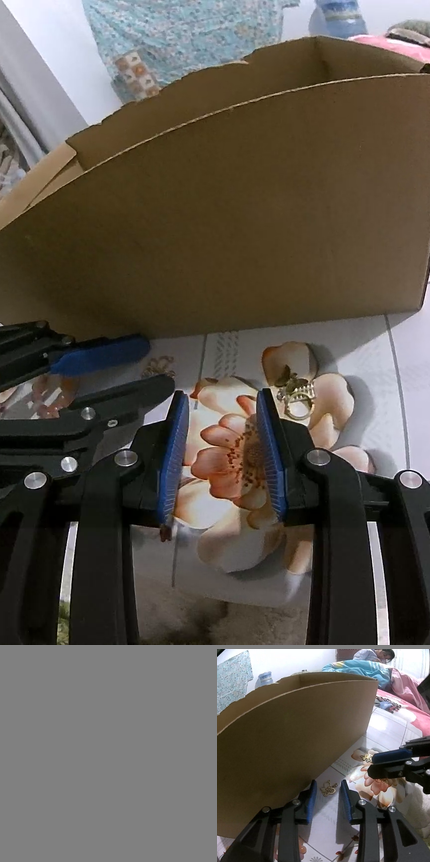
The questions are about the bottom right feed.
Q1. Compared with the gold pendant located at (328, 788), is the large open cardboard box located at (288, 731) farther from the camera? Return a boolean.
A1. False

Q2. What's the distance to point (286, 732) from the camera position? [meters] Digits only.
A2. 0.056

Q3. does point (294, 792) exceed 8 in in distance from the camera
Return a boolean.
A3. False

